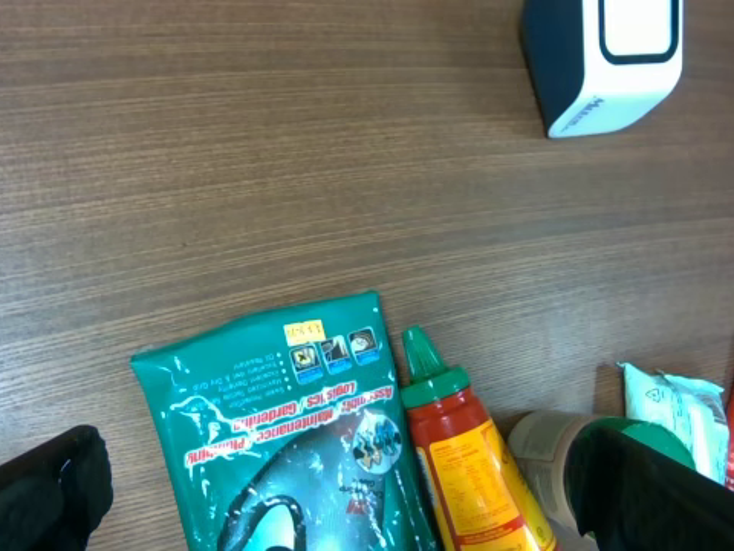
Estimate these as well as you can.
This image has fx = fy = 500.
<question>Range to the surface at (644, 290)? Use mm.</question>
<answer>about 384 mm</answer>
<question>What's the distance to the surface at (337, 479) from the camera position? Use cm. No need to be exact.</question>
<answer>about 27 cm</answer>
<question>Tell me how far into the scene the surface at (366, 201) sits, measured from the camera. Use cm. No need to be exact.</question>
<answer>about 32 cm</answer>
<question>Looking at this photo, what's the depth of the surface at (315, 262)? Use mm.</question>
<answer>about 305 mm</answer>
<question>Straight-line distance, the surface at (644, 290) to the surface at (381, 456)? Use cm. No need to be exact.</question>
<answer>about 25 cm</answer>
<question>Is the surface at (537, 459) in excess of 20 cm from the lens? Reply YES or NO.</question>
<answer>YES</answer>
